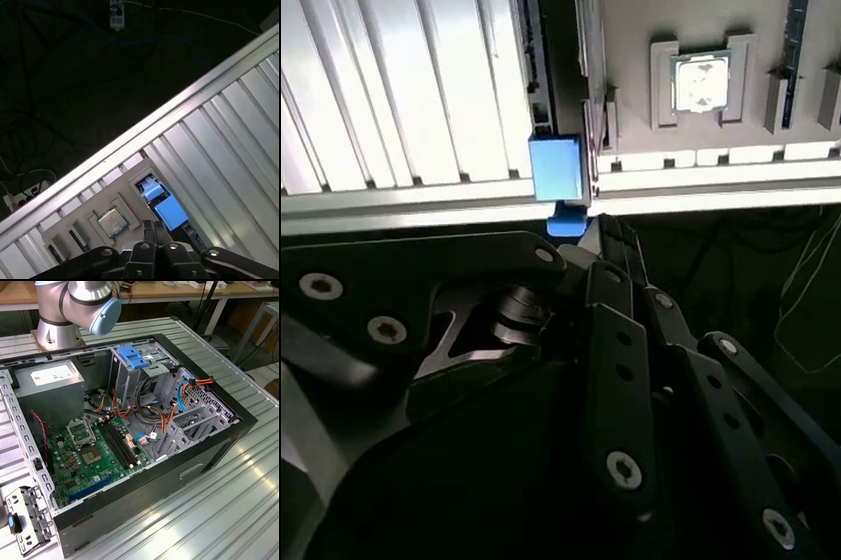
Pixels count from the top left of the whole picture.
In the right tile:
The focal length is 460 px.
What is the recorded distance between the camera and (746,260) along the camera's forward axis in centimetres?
131.6

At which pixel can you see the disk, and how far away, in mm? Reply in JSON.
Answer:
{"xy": [557, 170], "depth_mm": 190}

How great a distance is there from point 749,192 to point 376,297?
13.00 inches

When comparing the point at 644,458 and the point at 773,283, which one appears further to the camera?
the point at 773,283

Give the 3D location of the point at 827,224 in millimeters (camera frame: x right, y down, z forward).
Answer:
(735, -153, 1239)

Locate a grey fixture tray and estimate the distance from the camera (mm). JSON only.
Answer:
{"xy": [631, 70], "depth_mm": 302}

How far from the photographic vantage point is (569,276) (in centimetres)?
12.1

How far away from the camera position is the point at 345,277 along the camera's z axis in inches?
3.10

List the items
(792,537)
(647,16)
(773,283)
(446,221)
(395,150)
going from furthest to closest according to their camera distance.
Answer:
(773,283) → (446,221) → (395,150) → (647,16) → (792,537)

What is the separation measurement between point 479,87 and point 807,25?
0.714 feet

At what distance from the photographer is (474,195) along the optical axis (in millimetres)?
375

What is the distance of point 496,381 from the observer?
8.1cm

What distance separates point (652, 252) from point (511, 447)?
1.29 m

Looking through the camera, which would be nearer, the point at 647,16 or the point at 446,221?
the point at 647,16

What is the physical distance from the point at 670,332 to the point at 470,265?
50mm

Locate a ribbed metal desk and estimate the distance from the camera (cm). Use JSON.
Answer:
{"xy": [381, 95], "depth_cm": 33.7}

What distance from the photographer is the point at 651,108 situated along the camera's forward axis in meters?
0.31

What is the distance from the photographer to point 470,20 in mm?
304

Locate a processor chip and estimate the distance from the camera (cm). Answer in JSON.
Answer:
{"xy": [701, 81], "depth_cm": 29.1}

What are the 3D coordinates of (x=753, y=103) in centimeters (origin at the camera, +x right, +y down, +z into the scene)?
(12.8, -11.8, 30.2)

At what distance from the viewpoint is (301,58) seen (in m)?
0.33
